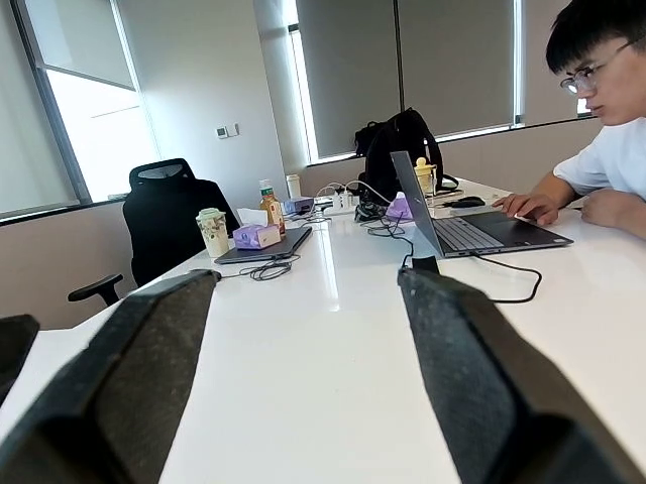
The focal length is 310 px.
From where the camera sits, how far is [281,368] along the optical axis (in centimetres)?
38.6

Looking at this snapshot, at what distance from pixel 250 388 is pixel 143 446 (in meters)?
0.318

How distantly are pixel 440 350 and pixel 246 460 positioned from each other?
0.871 feet

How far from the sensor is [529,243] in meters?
0.631

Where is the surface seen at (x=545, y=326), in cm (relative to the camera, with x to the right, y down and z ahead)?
(28.8, 8.4, 38.3)

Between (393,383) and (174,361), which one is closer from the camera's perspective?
(174,361)

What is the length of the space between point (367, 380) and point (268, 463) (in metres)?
0.131

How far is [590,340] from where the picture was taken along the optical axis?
0.344 m

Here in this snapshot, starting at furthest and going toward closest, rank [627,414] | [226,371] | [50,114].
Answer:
[50,114] > [226,371] > [627,414]

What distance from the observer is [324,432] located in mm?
287

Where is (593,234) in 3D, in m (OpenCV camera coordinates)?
(0.584, -0.052, 0.642)

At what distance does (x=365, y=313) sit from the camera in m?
0.484

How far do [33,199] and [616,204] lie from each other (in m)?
2.163

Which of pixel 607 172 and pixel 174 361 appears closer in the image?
pixel 174 361

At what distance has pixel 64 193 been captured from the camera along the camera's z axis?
1619 mm

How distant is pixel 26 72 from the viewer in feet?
4.845

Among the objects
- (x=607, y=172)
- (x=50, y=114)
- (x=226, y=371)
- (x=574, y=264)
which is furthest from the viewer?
(x=50, y=114)

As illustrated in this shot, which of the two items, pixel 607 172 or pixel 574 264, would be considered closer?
pixel 574 264

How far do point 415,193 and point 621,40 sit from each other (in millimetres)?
418

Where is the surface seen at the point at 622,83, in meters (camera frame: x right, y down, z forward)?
(0.552, -0.316, 0.538)

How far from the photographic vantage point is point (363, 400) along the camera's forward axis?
1.032 ft

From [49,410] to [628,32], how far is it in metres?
0.835

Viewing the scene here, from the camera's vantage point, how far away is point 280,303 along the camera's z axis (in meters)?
0.574
